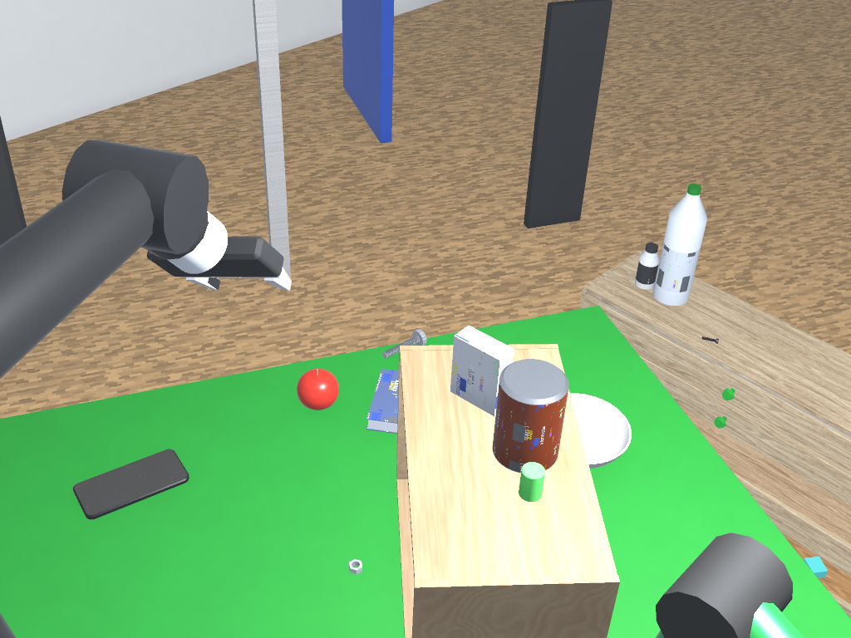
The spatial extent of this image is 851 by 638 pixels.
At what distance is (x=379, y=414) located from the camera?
4.940ft

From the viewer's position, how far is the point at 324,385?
1507 millimetres

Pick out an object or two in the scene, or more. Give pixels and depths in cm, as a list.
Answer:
- phone (130, 483): 139.6 cm
- cylinder (531, 482): 106.2 cm

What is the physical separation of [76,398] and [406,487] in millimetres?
1680

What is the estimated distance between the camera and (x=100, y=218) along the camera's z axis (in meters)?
0.838

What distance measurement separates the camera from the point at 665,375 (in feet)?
8.034

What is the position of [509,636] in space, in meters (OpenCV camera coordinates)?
(0.087, 0.328, 1.044)

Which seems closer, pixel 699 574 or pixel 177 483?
pixel 699 574

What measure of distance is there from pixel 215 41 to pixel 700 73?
2233 mm

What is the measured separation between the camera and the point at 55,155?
389.1 cm

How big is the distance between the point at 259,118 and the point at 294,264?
1.101 meters

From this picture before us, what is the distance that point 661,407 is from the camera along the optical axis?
5.163 ft

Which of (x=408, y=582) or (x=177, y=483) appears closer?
(x=408, y=582)

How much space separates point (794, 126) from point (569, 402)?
353.4 centimetres

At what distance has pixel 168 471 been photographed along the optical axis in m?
1.417

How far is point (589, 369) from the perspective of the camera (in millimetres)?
1642

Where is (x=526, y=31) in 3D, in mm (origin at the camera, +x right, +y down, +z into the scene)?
(507, -1442, 5075)

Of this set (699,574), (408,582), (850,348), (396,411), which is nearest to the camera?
(699,574)
